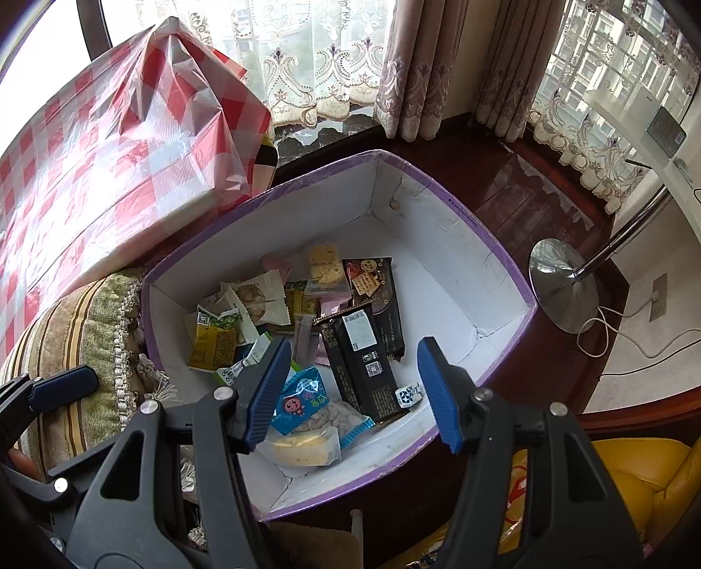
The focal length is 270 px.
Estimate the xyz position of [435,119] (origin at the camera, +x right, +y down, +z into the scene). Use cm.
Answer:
(34.1, -64.8, 98.1)

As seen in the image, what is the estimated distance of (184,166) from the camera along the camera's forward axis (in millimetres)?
230

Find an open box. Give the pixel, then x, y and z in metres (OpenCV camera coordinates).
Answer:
[460,280], at (0.124, 0.010, 0.299)

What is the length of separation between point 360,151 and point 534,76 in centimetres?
96.5

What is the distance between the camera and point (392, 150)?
1199 millimetres

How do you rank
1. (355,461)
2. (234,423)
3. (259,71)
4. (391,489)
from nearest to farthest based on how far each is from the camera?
(234,423) → (355,461) → (391,489) → (259,71)

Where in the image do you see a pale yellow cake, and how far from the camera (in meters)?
[307, 449], 0.208 meters

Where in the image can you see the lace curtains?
[307,66]

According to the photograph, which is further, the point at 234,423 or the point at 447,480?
the point at 447,480

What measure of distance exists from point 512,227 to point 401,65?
850mm

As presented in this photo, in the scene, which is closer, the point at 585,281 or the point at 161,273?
the point at 161,273

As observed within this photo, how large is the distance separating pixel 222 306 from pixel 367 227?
21.5 cm

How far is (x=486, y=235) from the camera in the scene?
0.238 m

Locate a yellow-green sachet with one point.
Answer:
(215,337)

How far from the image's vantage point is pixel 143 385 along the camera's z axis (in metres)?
0.143

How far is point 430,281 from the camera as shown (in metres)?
0.336

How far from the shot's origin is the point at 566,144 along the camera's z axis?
3.235 ft

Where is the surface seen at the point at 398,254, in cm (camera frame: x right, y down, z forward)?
(5.7, -2.3, 35.1)

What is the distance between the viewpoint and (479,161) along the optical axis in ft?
4.196

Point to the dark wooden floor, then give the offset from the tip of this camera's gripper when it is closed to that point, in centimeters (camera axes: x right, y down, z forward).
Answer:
(517, 188), offset (88.3, -49.0, 109.7)

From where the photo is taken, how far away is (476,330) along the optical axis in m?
0.306

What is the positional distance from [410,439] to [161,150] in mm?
403

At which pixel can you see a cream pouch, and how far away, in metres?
[259,298], 0.279 metres
